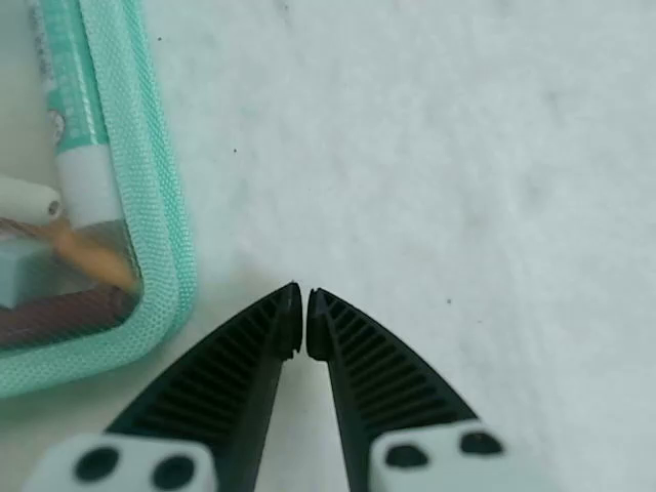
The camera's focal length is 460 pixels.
(1) Distance from the point at (344, 335) to the point at (509, 362)?
A) 3.6 cm
B) 32.7 cm
C) 15.6 cm
D) 7.5 cm
Solution: D
(2) Which has the larger distance to the camera, the point at (388, 245) or the point at (91, 308)?
A) the point at (91, 308)
B) the point at (388, 245)
Solution: B
(3) How far away from the viewer does the point at (509, 362) sit?
A) 40.9 cm
B) 16.0 cm
C) 25.6 cm
D) 65.4 cm
Solution: B
(4) Distance from the point at (284, 163) to the point at (5, 408)?
A) 6.3 cm
B) 1.6 cm
C) 12.5 cm
D) 3.2 cm
Solution: C
(5) Guess how far the point at (284, 163) is from the lens.
A) 16.4 cm
B) 35.0 cm
Solution: A
(6) distance from camera to the point at (344, 335)?
A) 11.5 cm
B) 6.9 cm
C) 19.3 cm
Solution: A
(7) The point at (627, 117) from the point at (91, 308), distance?
A) 35.3 cm
B) 19.3 cm
Solution: B
